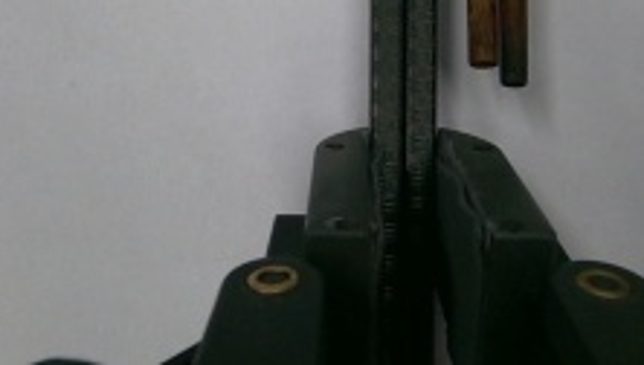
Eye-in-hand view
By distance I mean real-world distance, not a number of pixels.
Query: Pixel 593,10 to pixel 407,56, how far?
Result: About 4.3 cm.
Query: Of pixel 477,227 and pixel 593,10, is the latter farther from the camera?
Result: Yes.
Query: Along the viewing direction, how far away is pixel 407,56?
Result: About 9.1 cm.
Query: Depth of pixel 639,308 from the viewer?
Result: About 6.3 cm.
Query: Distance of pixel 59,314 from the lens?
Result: About 11.3 cm.
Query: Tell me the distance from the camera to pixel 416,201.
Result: About 8.9 cm.
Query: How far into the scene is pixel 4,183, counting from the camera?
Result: About 11.6 cm.
